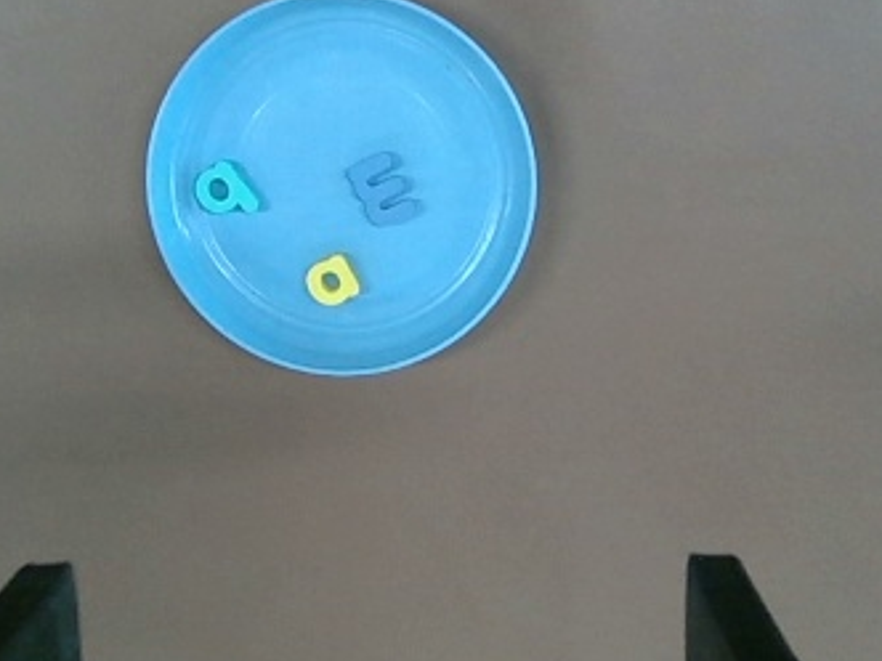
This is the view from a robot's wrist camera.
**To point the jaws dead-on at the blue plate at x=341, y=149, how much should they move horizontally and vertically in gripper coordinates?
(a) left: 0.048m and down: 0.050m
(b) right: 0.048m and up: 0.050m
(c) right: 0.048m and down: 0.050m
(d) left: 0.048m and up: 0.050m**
(d)

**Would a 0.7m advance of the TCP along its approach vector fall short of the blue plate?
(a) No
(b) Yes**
(a)

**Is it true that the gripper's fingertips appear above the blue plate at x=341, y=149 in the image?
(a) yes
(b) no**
(b)

